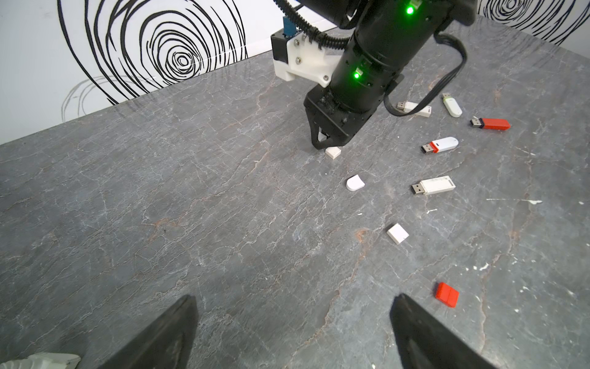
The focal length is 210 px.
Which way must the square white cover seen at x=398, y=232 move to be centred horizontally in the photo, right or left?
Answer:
Left
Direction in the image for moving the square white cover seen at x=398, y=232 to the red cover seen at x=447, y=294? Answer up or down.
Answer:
Down
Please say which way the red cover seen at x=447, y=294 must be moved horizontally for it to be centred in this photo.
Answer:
Left
